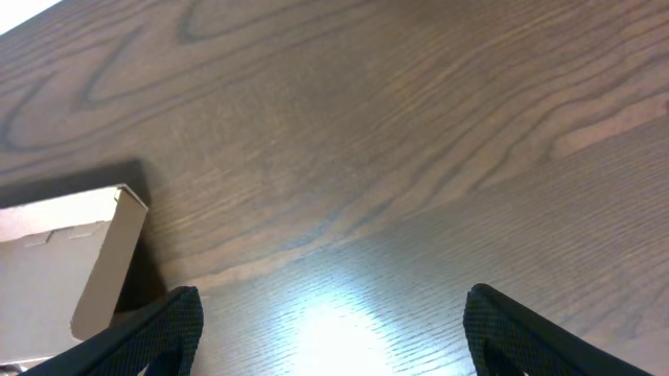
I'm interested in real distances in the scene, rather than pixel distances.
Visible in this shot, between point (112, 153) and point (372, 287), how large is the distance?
0.31 metres

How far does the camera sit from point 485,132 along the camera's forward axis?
1.032ft

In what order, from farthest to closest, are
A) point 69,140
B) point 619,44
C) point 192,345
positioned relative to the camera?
point 69,140 > point 619,44 > point 192,345

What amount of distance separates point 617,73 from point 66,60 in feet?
1.79

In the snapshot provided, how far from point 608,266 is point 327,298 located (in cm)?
26.4

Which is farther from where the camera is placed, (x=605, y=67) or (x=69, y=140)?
(x=69, y=140)

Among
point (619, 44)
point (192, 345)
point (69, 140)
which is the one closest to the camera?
point (192, 345)

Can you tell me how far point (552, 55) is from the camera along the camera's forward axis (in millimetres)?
304

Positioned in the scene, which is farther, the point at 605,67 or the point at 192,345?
the point at 605,67

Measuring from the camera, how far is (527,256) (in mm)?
317

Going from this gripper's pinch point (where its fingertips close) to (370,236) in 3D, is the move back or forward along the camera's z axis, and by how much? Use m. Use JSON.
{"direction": "forward", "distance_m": 0.239}

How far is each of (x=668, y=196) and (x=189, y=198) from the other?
45.1 centimetres

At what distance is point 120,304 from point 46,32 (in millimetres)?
306

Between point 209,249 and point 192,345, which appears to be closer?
point 192,345

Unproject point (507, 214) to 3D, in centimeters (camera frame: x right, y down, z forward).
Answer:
(16.5, 2.6, 31.7)

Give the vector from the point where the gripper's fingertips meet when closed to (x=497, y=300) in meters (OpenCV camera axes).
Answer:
(0.039, -0.008, -0.015)

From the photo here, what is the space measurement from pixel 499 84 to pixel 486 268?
0.569ft

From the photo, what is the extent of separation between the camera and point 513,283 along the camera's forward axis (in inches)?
12.59

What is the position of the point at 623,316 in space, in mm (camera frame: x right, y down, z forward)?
(269, 120, 310)

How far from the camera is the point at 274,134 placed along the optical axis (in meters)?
0.34

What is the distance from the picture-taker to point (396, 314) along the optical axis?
335 mm

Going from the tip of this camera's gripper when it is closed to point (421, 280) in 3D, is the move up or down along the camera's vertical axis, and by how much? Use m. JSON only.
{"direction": "down", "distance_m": 0.057}

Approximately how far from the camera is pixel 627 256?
0.31 m

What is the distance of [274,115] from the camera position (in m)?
0.34

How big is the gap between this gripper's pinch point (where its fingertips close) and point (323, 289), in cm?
25.7

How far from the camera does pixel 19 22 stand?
365 mm

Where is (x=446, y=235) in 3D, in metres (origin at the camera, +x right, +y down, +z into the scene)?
(0.111, 0.047, 0.325)
